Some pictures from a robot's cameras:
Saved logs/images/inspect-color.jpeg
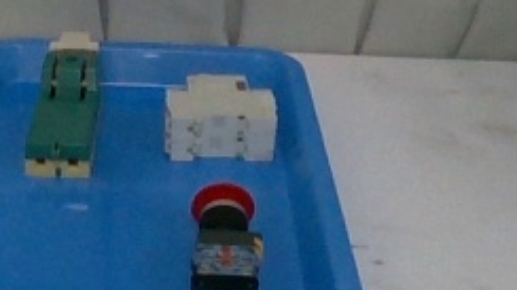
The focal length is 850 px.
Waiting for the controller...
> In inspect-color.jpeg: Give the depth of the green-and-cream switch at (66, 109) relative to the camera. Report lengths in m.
approx. 0.603 metres
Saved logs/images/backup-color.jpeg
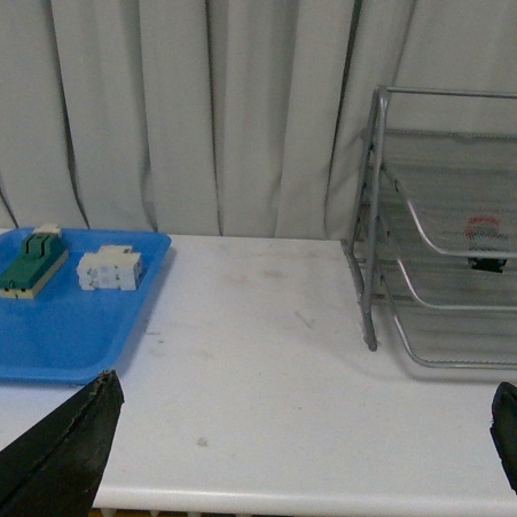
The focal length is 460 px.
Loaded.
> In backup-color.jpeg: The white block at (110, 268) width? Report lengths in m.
approx. 0.083 metres
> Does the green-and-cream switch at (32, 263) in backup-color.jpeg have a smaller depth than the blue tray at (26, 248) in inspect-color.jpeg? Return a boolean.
false
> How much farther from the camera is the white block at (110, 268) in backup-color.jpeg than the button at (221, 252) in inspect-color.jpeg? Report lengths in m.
0.121 metres
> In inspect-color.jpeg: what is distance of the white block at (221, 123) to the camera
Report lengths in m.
approx. 0.594 metres
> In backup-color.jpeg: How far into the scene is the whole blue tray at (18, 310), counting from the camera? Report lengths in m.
approx. 0.570 metres
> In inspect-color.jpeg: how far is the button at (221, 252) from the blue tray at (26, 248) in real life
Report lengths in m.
approx. 0.124 metres
